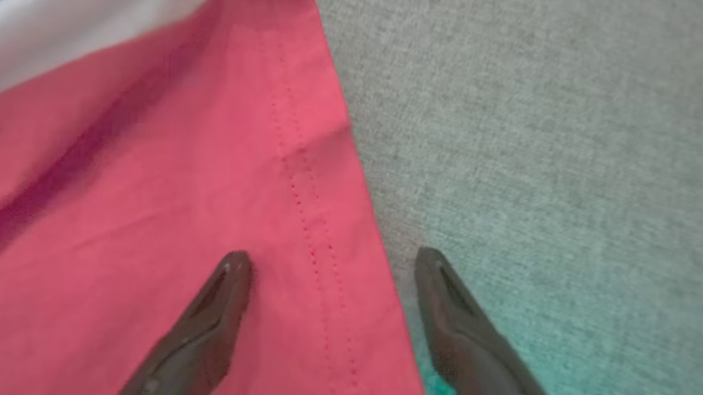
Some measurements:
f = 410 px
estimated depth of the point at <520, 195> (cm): 10
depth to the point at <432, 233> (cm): 10
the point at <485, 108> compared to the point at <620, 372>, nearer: point at <620, 372>
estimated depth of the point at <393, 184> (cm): 11
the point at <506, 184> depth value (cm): 11
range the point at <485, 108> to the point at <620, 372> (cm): 7
